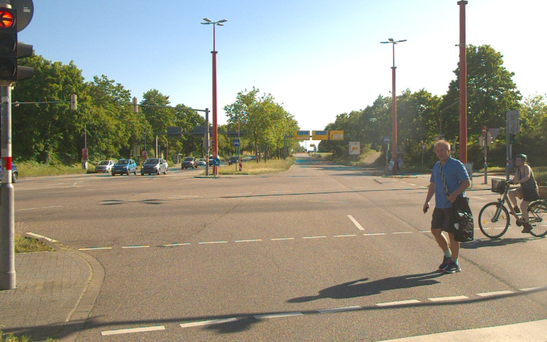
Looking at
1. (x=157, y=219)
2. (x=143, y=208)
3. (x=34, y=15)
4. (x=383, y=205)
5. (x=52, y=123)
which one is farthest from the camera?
(x=52, y=123)

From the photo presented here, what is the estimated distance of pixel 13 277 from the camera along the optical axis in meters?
6.75

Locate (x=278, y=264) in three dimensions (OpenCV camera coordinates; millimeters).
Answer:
(82, 1352, 8466)

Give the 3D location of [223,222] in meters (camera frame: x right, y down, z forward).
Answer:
(-1.19, 1.19, 13.47)

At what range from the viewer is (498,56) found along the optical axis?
209 ft

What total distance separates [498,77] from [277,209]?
172 feet

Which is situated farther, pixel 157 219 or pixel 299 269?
pixel 157 219

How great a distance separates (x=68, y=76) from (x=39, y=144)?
817cm

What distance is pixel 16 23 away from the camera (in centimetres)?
655

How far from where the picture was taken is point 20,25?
6823mm

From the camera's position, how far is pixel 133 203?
62.1 ft

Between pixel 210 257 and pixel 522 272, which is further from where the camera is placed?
pixel 210 257

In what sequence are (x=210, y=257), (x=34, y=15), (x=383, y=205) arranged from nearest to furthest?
(x=34, y=15) → (x=210, y=257) → (x=383, y=205)

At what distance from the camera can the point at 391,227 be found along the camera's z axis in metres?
12.8

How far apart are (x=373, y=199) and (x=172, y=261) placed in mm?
13128

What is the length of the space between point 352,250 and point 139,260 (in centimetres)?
353

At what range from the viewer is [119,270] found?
26.3 ft

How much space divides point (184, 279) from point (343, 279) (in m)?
2.05

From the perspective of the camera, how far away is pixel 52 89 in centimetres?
6265

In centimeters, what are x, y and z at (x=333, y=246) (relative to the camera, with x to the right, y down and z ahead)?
(109, 130, 1009)

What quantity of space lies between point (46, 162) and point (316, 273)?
66.6m

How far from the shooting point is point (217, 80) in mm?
48128

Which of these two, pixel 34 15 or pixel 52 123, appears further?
pixel 52 123
